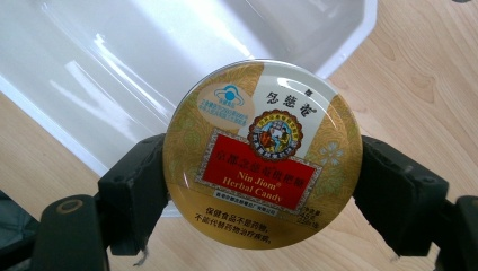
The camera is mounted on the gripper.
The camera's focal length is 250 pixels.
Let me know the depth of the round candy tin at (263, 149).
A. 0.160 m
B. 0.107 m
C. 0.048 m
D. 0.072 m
D.
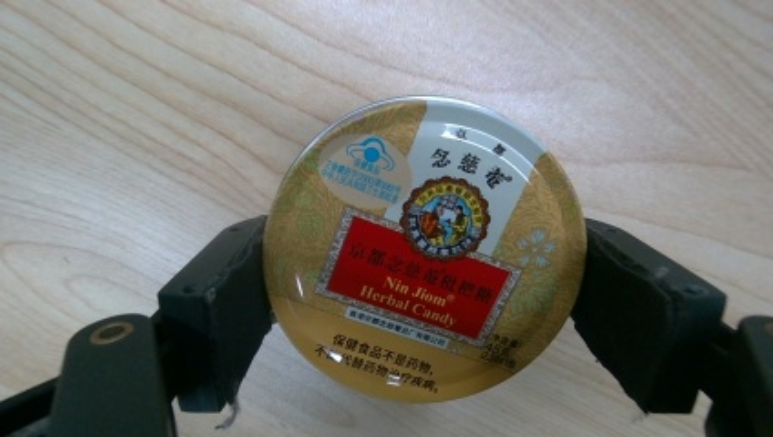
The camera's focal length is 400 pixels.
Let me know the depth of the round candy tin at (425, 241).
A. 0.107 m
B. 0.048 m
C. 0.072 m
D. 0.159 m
C.
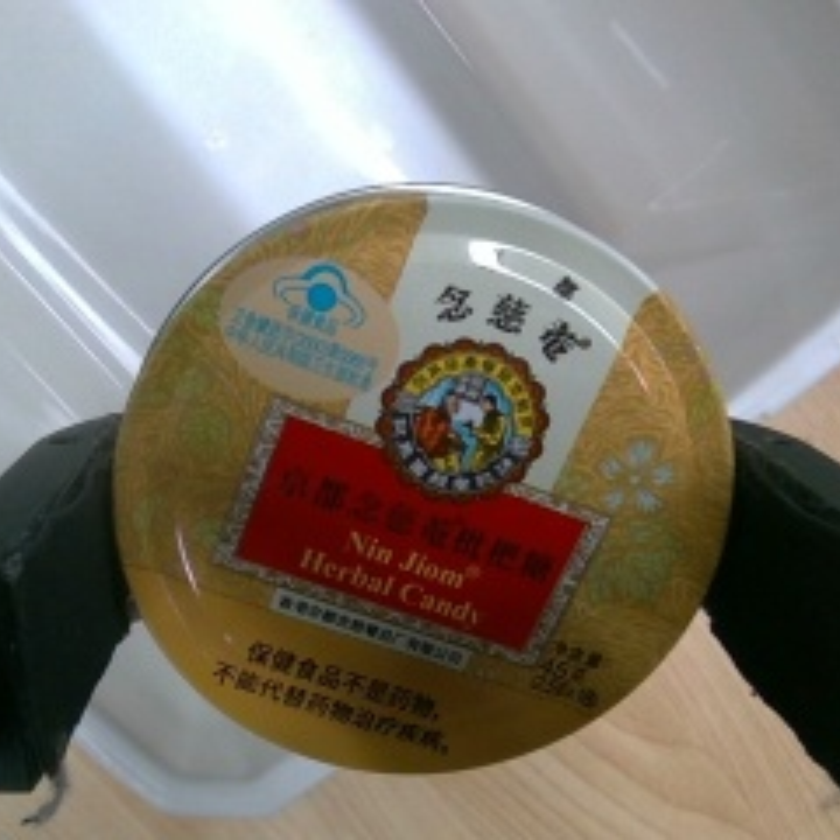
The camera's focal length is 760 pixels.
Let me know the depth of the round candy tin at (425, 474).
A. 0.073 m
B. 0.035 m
A.
